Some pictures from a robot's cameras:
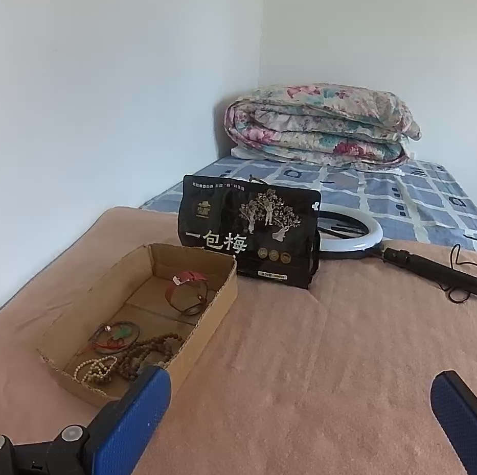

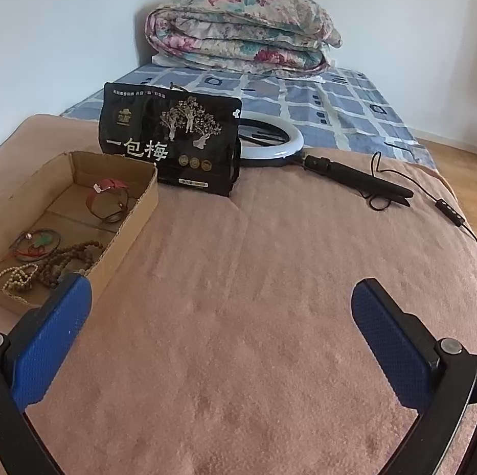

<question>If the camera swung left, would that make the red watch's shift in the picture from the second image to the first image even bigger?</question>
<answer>yes</answer>
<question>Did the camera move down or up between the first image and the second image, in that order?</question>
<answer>down</answer>
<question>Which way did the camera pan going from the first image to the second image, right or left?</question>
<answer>right</answer>
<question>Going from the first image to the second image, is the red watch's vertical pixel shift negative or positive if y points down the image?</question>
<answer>negative</answer>
